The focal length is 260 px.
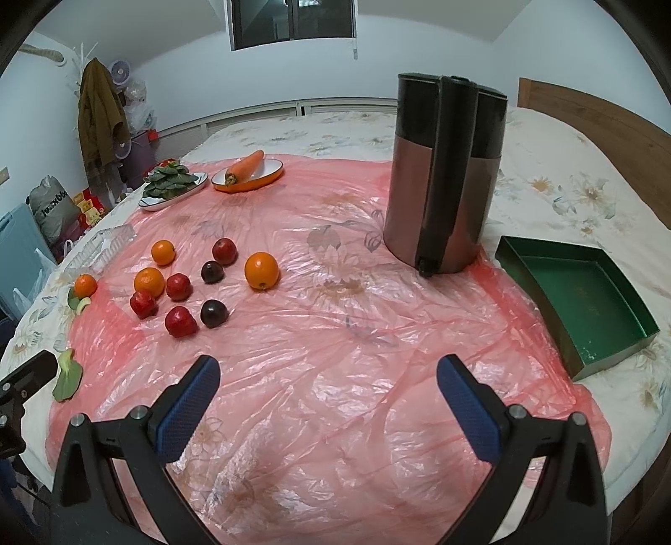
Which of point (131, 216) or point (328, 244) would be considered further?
point (131, 216)

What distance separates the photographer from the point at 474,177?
223 millimetres

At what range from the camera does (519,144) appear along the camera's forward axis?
59.7 cm

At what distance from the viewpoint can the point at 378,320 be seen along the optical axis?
235mm

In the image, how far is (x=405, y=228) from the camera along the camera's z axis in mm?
307

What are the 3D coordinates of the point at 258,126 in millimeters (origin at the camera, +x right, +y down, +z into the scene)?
(-350, -772, 1088)

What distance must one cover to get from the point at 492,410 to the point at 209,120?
7.590 ft

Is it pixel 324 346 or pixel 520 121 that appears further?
pixel 520 121

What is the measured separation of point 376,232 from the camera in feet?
1.214

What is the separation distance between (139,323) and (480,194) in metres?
0.417

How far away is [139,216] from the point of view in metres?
0.472

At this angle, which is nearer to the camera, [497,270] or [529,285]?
[529,285]

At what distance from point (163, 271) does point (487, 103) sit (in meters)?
0.448

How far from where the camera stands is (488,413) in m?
0.061

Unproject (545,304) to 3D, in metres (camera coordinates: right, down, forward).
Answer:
(0.236, 0.026, 0.206)

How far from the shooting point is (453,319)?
0.745ft

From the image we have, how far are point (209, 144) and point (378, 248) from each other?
1.050m
